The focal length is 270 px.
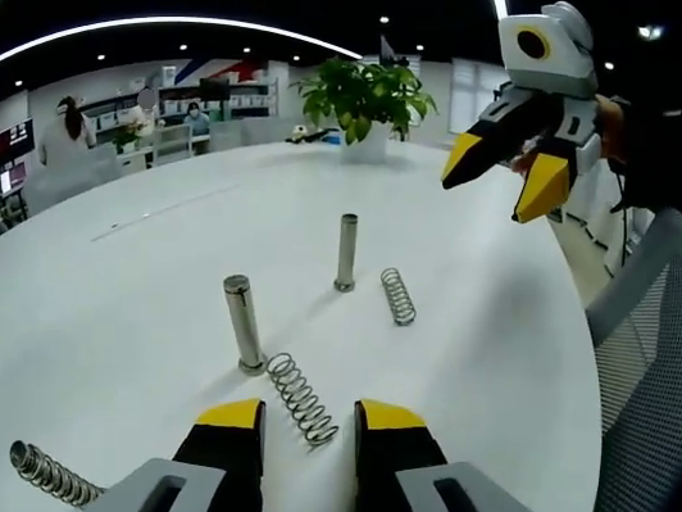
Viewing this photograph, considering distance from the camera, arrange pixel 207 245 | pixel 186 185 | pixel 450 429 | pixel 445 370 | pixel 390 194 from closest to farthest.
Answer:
1. pixel 450 429
2. pixel 445 370
3. pixel 207 245
4. pixel 390 194
5. pixel 186 185

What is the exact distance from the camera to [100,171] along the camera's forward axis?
2.383ft

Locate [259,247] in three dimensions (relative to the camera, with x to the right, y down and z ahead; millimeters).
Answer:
(-82, -10, 265)

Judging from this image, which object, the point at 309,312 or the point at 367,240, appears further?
the point at 367,240

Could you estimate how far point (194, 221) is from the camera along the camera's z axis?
32.3 cm

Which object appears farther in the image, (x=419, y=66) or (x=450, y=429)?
(x=419, y=66)

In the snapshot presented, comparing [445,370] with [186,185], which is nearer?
[445,370]

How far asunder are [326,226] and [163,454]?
0.279m

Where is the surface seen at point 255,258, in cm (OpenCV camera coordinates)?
(-8.0, 0.2, 24.5)

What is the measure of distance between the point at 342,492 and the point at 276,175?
1.904 feet

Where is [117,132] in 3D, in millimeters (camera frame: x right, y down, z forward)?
(-4022, -2420, 3333)

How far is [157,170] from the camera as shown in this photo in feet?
2.498

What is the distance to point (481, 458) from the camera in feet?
0.300

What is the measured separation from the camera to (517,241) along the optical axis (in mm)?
335

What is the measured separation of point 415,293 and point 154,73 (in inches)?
239.32

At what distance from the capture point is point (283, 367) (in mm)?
139

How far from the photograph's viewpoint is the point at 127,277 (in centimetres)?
20.0

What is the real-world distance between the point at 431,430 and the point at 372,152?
2.450 feet

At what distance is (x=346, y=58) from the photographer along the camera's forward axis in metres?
5.329

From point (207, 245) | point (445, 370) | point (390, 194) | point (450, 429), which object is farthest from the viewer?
point (390, 194)

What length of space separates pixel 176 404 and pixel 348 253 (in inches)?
5.89

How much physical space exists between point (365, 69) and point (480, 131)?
0.624 meters

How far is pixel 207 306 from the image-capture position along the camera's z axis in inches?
7.04
